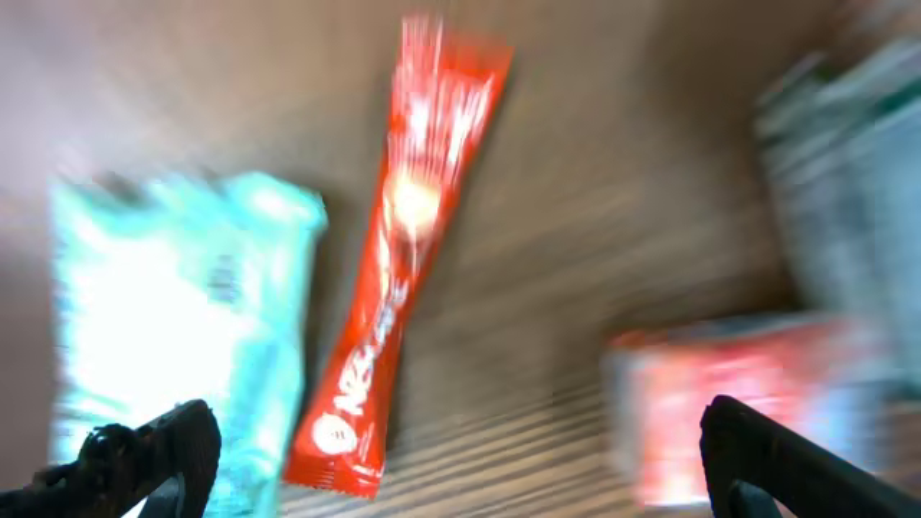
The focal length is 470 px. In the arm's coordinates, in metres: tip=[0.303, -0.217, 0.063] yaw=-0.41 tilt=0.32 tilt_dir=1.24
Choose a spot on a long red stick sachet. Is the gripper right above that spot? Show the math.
Long red stick sachet: pixel (403, 259)
Going straight down, the gripper lands at: (464, 325)
Gap right in the picture ~ -0.022 m
Gap up in the picture ~ 0.024 m
Picture right, in the arm's axes = (cos(yaw), sin(yaw)) = (cos(-0.41), sin(-0.41)) = (0.917, -0.399)
Picture up, in the arm's axes = (-sin(yaw), cos(yaw)) = (0.399, 0.917)
Move = gap right * picture right + gap up * picture up = -0.022 * (0.917, -0.399) + 0.024 * (0.399, 0.917) = (-0.011, 0.031) m
New position = tip + move = (0.303, -0.217) + (-0.011, 0.031) = (0.292, -0.186) m
Length of the move = sqrt((-0.011)**2 + 0.031**2) = 0.033 m
Lined up (within 0.02 m)? 0.033 >= 0.02, so no
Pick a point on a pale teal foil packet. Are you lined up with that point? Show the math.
Pale teal foil packet: pixel (171, 317)
Going straight down, the gripper lands at: (464, 325)
Gap right in the picture ~ -0.103 m
Gap up in the picture ~ 0.004 m
Picture right, in the arm's axes = (cos(yaw), sin(yaw)) = (cos(-0.41), sin(-0.41)) = (0.917, -0.399)
Picture up, in the arm's axes = (-sin(yaw), cos(yaw)) = (0.399, 0.917)
Move = gap right * picture right + gap up * picture up = -0.103 * (0.917, -0.399) + 0.004 * (0.399, 0.917) = (-0.093, 0.045) m
New position = tip + move = (0.303, -0.217) + (-0.093, 0.045) = (0.210, -0.172) m
Length of the move = sqrt((-0.093)**2 + 0.045**2) = 0.103 m
Lined up (within 0.02 m)? 0.103 >= 0.02, so no
